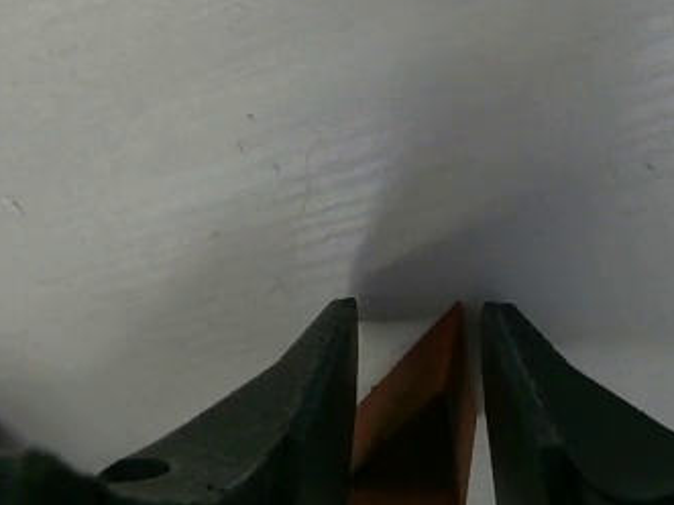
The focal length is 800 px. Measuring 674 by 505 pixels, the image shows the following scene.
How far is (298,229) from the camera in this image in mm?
146

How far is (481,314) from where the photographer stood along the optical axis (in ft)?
0.477

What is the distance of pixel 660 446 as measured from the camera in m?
0.078

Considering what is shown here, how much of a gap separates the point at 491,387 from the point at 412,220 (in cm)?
3.3

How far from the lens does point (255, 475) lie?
73 mm

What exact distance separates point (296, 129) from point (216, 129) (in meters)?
0.014

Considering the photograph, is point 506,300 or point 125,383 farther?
point 125,383

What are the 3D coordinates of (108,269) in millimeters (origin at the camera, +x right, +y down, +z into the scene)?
(-44, 3, 162)

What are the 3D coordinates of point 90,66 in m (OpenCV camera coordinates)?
(-0.042, -0.032, 0.142)

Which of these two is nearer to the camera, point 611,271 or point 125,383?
point 611,271

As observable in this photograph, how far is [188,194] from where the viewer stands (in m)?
0.149

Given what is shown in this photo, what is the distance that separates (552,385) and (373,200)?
0.053m

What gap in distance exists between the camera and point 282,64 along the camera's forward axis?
0.133 metres

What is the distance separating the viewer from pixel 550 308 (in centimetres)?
14.0

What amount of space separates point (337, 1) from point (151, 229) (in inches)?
2.24

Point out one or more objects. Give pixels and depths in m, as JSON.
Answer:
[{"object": "reddish-brown wedge", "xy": [426, 418], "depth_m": 0.128}]

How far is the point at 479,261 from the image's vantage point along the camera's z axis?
0.140 metres
